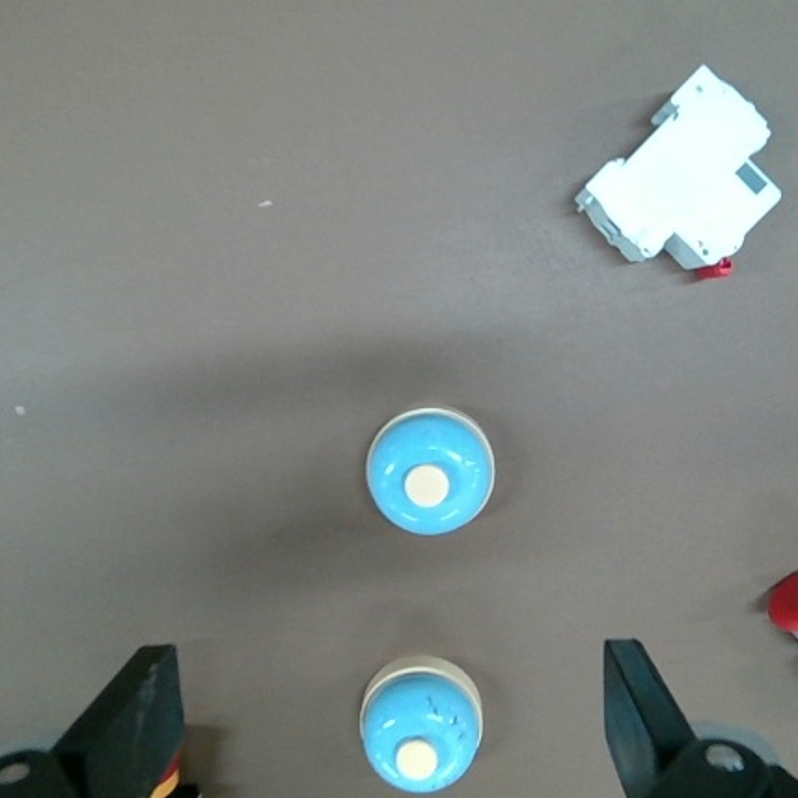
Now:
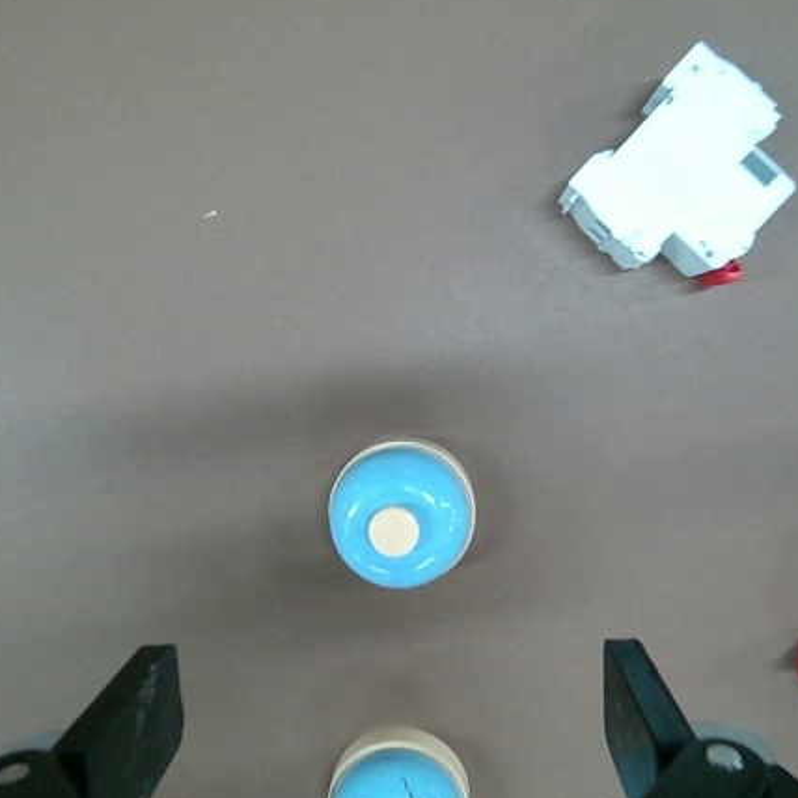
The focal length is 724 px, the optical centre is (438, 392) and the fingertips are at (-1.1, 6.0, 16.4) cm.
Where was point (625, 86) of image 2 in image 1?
[637, 98]
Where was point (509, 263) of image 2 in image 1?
[530, 253]
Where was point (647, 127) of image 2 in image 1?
[656, 139]
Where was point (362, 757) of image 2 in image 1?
[392, 679]
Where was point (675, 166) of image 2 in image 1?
[679, 175]
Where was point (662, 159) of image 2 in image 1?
[668, 167]
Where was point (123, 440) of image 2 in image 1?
[185, 404]
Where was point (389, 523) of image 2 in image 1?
[422, 479]
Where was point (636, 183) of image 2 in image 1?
[645, 188]
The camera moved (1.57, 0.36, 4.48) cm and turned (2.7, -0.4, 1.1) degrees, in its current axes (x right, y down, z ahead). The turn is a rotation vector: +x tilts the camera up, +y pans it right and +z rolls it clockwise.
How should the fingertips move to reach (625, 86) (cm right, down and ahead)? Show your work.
Same point in image 1: (637, 98)
Lens distortion: small
Without the rotation = (637, 98) rotated by (-2.7, 0.4, -1.1) degrees = (634, 133)
Parallax in y = 133 - 86 = 47 px
Pixels from centre = 133 - 392 = -259 px
Depth = (focal length · move down - pixels from centre · move ahead) / parallax = (724 · 0.36 - (-259) · 4.48) / 47 = (260.64 - (-1160.32)) / 47 = 1420.96 / 47 = 30.2 cm
Right of the camera ≈ 7.9 cm
Down from the camera ≈ -12.9 cm
From the fingertips = (right, down, depth) - fingertips = (7.9, -12.9, 30.2) - (-1.1, 6.0, 16.4) = (9.0, -18.9, 13.8) cm
Would the fingertips close on that exact spot? no
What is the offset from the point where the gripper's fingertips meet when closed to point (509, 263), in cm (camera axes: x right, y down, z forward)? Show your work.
Same point in image 1: (530, 253)
Lens distortion: small
Without the rotation = (530, 253) rotated by (-2.7, 0.4, -1.1) degrees = (532, 286)
Parallax in x = 532 - 509 = 23 px
Pixels from centre = 532 - 438 = 94 px
Depth = (focal length · move right - pixels from centre · move ahead) / parallax = (724 · 1.57 - 94 · 4.48) / 23 = (1136.68 - 421.12) / 23 = 715.56 / 23 = 31.1 cm
Right of the camera = (x - centre x) · depth / focal length = (509 - 438) · 31.1 / 724 = 3.0 cm
Down from the camera = (y - centre y) · depth / focal length = (263 - 392) · 31.1 / 724 = -5.5 cm
From the fingertips = (right, down, depth) - fingertips = (3.0, -5.5, 31.1) - (-1.1, 6.0, 16.4) = (4.1, -11.5, 14.7) cm
Would the fingertips close on that exact spot? no
